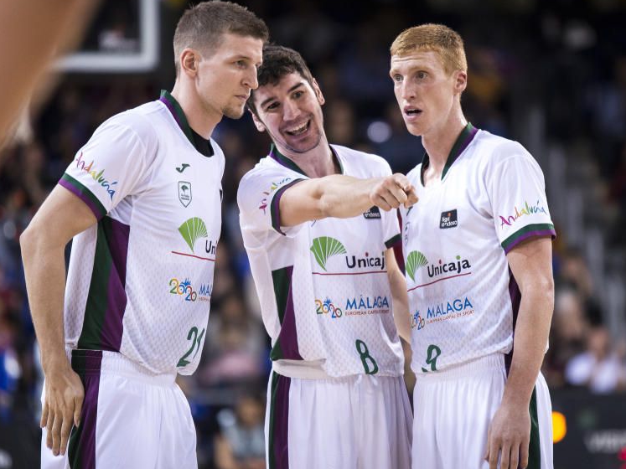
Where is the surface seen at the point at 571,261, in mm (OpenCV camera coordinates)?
(3371, 356, 26145)

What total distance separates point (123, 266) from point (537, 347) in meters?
1.75

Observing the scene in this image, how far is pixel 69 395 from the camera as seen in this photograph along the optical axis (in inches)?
314

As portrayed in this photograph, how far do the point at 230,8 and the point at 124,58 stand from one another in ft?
24.6

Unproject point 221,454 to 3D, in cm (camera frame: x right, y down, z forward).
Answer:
(-88, 212, 1926)

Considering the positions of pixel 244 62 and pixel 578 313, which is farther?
pixel 578 313

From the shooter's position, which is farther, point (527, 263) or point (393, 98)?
point (393, 98)

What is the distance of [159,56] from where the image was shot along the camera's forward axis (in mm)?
16147

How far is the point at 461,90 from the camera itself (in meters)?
9.43

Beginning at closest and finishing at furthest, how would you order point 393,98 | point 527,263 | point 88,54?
1. point 527,263
2. point 88,54
3. point 393,98

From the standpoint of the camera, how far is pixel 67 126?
26.3m

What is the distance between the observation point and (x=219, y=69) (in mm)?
8999

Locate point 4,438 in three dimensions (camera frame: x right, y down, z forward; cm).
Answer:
(-202, 134, 1308)

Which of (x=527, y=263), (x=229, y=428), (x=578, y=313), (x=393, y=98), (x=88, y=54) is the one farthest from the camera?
(x=393, y=98)

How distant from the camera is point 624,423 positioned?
1449cm

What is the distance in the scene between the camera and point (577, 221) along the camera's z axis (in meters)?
31.2

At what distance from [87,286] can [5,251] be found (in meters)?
12.6

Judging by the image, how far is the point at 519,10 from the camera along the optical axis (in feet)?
126

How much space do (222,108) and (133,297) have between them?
3.89 ft

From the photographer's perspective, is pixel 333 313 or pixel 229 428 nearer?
pixel 333 313

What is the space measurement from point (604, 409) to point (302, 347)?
571cm

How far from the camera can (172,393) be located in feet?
27.9

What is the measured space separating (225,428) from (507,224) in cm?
1179
